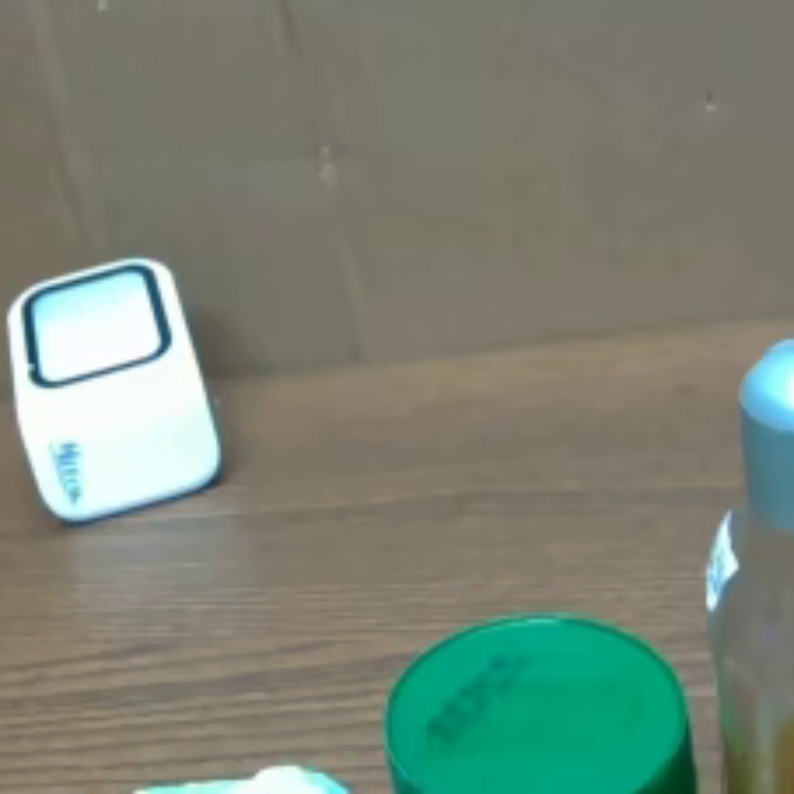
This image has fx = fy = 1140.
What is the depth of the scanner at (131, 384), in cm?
54.0
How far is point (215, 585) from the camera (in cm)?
47.6
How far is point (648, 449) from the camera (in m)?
0.490
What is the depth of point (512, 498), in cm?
48.1
